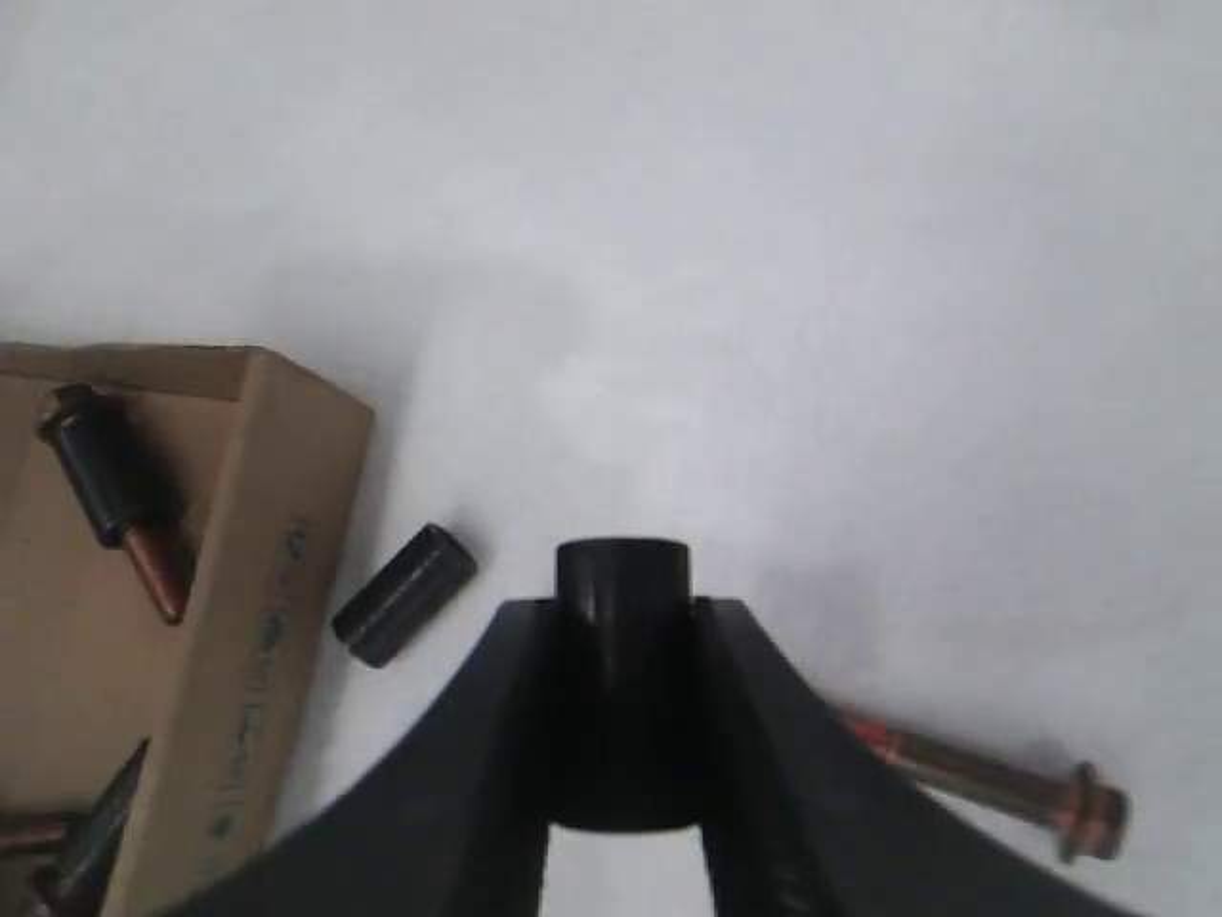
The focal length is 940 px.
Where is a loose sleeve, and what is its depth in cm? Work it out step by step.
Pixel: (403, 593)
Edge pixels: (349, 651), (460, 540)
Span in pixels = sqrt((460 - 349)^2 + (651 - 540)^2) = 157 px
Real span: about 3.7 cm
Distance = focal length * real span / span in pixels = 940 * 3.7 / 157 = 22.2 cm
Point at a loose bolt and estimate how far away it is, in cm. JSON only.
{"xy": [991, 784], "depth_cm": 20.0}
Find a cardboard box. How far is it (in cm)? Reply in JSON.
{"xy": [237, 554], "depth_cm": 20.9}
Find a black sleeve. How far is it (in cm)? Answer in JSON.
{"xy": [621, 717], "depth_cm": 10.5}
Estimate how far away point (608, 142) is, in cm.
26.3
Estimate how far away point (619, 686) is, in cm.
10.6
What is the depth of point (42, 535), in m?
0.267
